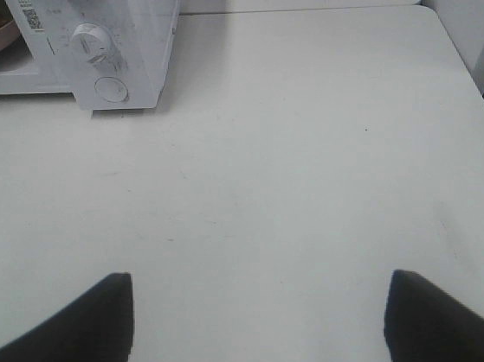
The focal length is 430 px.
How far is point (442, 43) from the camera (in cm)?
61.8
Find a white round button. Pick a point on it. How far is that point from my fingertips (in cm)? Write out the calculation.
Where the fingertips would meet: pixel (260, 303), depth ~ 12.0 cm
White round button: pixel (91, 45), depth ~ 43.4 cm
Forward = object depth - fingertip depth = 43.4 - 12.0 = 31.4 cm
Right of the fingertips ~ -16.8 cm
Down from the fingertips ~ -17.7 cm
Straight-line distance = sqrt(forward**2 + right**2 + down**2) = sqrt(31.4**2 + (-16.8)**2 + (-17.7)**2) = 39.8 cm
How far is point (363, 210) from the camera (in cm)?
43.8
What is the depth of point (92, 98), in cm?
50.8
